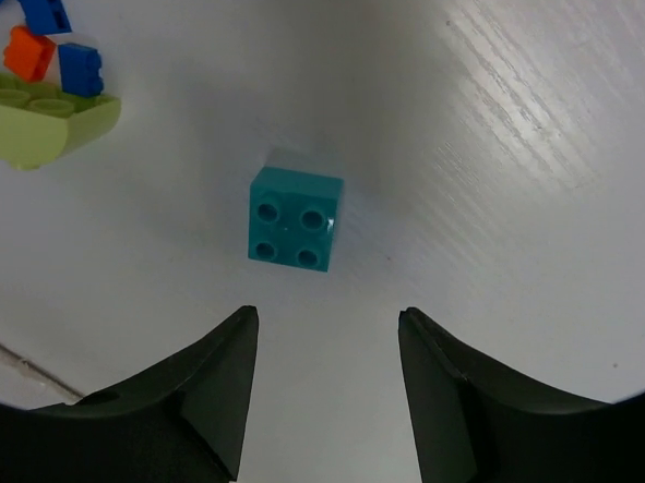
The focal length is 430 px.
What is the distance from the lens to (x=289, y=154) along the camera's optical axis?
0.534 ft

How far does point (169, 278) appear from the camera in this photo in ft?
0.658

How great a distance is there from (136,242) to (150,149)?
46mm

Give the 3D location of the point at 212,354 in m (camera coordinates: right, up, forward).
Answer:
(-0.025, -0.026, 0.099)

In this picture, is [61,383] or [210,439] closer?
[210,439]

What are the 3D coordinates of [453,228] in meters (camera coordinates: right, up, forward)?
(0.052, 0.005, 0.168)

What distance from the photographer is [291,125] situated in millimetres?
157

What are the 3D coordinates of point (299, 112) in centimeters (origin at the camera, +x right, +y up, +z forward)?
(-0.8, 4.6, 15.5)

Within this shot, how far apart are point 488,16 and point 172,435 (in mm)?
141

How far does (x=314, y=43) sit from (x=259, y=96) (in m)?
0.027

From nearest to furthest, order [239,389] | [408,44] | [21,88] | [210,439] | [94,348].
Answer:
[210,439] < [239,389] < [408,44] < [21,88] < [94,348]

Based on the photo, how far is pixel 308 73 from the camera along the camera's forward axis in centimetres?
14.8

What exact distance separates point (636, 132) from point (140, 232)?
0.640ft

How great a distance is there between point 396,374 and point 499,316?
2.30 inches

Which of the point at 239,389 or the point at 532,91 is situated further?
the point at 532,91

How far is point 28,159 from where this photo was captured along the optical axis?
14.5cm

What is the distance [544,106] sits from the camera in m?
0.141

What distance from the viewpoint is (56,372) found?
24.5 centimetres

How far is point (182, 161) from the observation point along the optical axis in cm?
17.1

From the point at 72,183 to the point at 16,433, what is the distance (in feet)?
0.546

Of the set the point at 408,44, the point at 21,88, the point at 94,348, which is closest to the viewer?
the point at 408,44

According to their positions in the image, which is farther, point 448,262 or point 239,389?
point 448,262

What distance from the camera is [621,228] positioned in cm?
15.8
